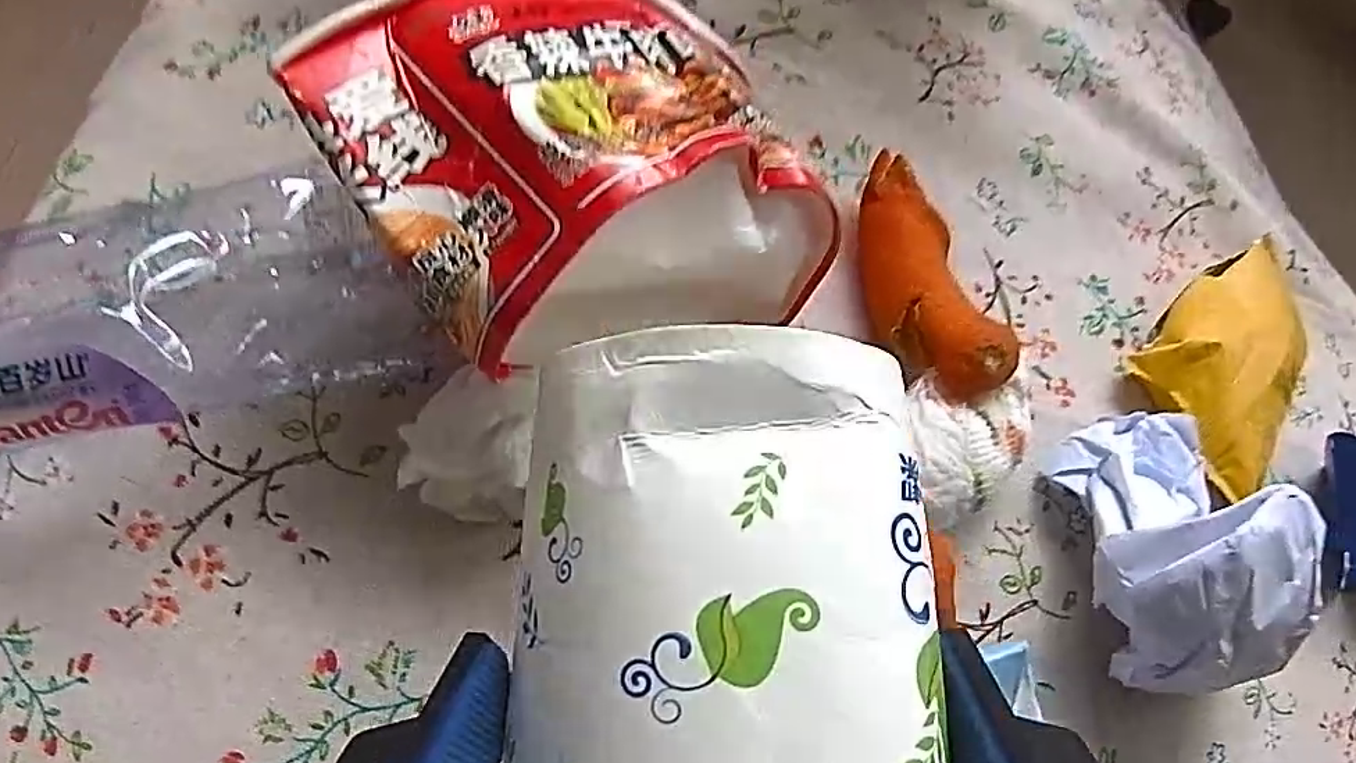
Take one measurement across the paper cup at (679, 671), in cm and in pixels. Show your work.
Physical span ≈ 5.2 cm
Edge pixels: (513, 671), (939, 671)
Span in pixels = 939 - 513 = 426 px
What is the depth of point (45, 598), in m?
0.17
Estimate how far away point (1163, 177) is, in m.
0.32
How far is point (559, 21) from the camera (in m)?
0.17
